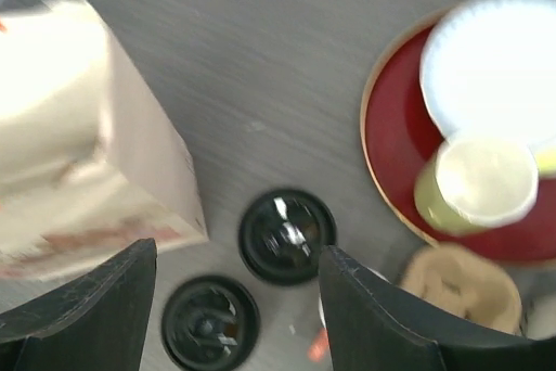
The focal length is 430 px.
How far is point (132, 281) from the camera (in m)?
0.119
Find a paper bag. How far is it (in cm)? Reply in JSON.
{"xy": [40, 156], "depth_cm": 40.7}
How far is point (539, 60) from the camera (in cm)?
45.9
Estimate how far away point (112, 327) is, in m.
0.101
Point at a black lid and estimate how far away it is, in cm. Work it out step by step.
Position in the image: (211, 324)
Endpoints: (162, 325), (259, 325)
Size in pixels = 259 - 162 = 97 px
True size ≈ 8.4 cm
Depth = focal length * true size / size in pixels = 430 * 8.4 / 97 = 37.2 cm
